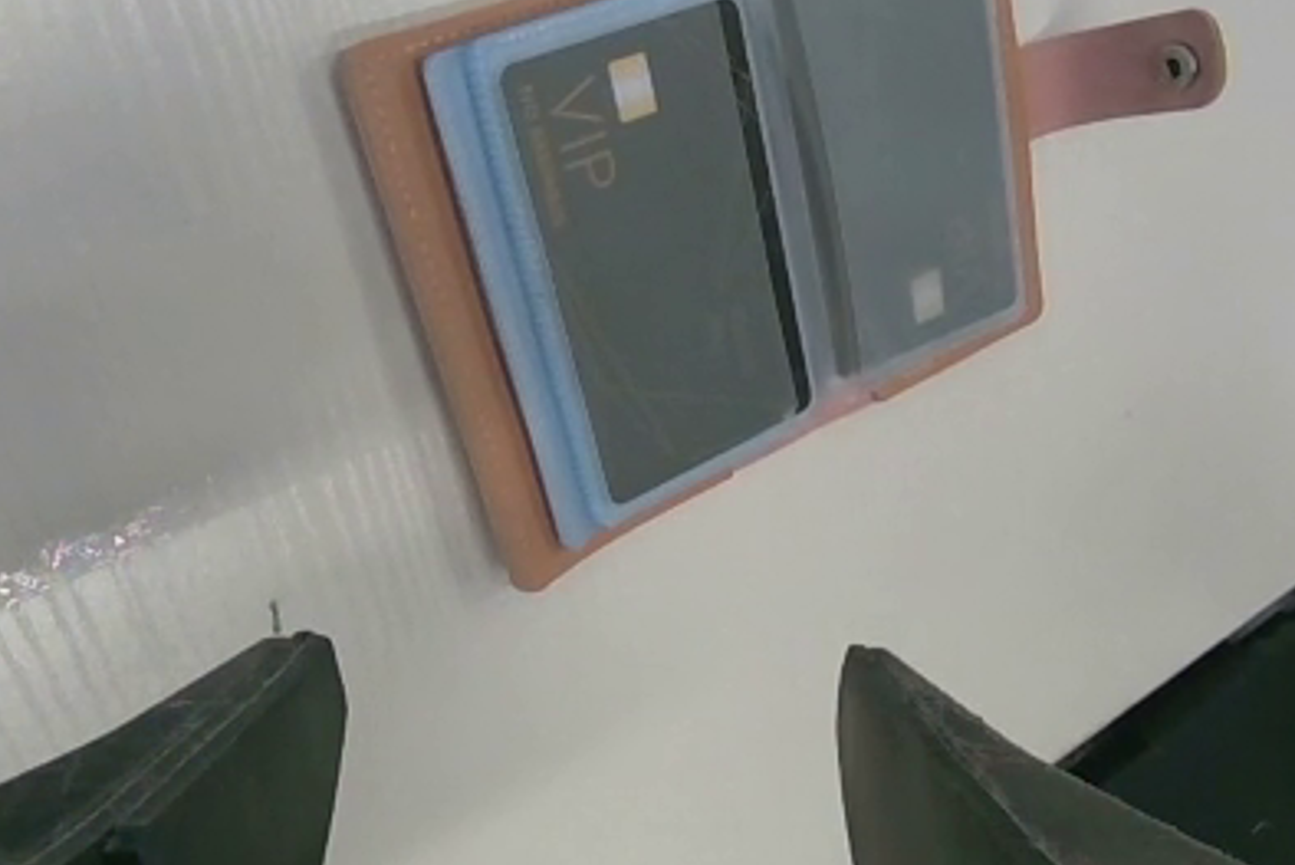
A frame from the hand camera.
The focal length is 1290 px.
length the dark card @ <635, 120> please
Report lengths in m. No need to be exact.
About 0.08 meters.
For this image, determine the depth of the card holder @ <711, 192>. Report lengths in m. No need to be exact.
About 0.25 meters.
